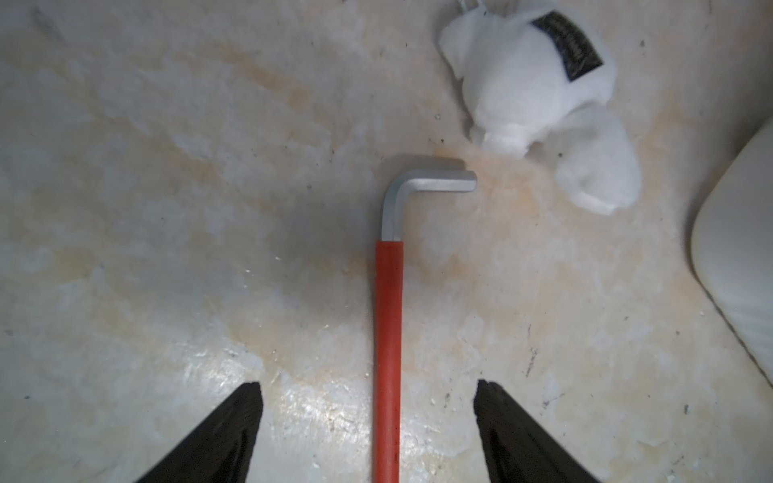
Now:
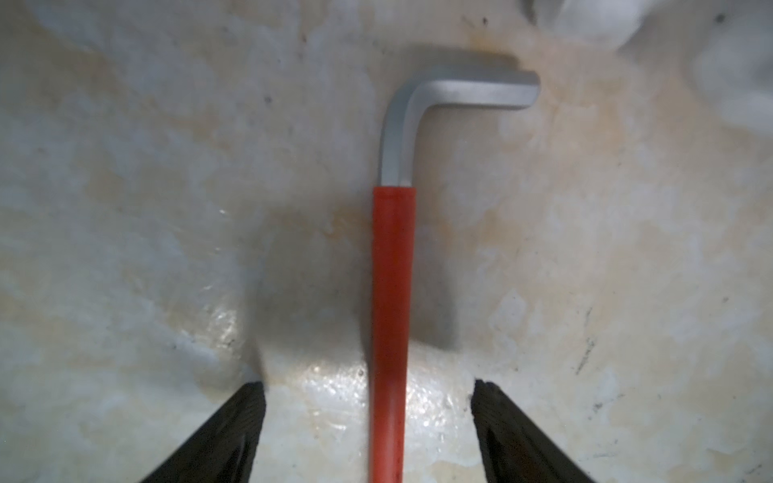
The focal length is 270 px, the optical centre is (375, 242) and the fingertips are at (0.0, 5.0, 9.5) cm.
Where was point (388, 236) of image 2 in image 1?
[386, 273]
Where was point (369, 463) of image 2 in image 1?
[373, 449]
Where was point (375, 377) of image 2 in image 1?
[378, 377]
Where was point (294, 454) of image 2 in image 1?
[315, 445]
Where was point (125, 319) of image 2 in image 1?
[201, 334]
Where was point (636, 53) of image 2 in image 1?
[536, 157]
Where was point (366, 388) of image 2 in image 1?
[371, 386]
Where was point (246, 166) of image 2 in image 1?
[293, 228]
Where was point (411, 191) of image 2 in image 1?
[400, 243]
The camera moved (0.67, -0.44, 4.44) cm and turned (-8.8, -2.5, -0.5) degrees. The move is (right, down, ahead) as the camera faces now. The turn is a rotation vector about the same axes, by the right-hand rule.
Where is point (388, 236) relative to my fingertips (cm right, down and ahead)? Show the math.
Same point in image 1: (386, 273)
Lens distortion: small
With the camera's turn undone = (386, 273) rotated by (8.8, 2.5, 0.5) degrees = (398, 232)
Shift in x = 398 - 388 = 10 px
Pixels from centre = 398 - 375 = 23 px
Depth = (focal length * move right - pixels from centre * move ahead) / shift = (270 * 0.67 - 23 * 4.44) / 10 = (180.9 - 102.12) / 10 = 78.78 / 10 = 7.9 cm
Right of the camera = (x - centre x) * depth / focal length = (388 - 375) * 7.9 / 270 = 0.4 cm
Down from the camera = (y - centre y) * depth / focal length = (236 - 242) * 7.9 / 270 = -0.2 cm
Offset = (right, down, depth) - fingertips = (0.4, -0.2, 7.9) - (0.0, 5.0, 9.5) = (0.4, -5.2, -1.6) cm
Between the fingers? no
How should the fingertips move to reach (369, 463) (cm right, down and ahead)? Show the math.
Same point in image 1: (373, 449)
Lens distortion: small
With the camera's turn undone = (373, 449) rotated by (8.8, 2.5, 0.5) degrees = (383, 390)
Shift in y = 390 - 463 = -73 px
Pixels from centre = 390 - 242 = 148 px
Depth = (focal length * move down - pixels from centre * move ahead) / shift = (270 * (-0.44) - 148 * 4.44) / (-73) = (-118.8 - 657.12) / (-73) = -775.92 / (-73) = 10.6 cm
Right of the camera: about -0.2 cm
Down from the camera: about 8.1 cm
Offset = (right, down, depth) - fingertips = (-0.2, 8.1, 10.6) - (0.0, 5.0, 9.5) = (-0.2, 3.1, 1.1) cm
Between the fingers? no
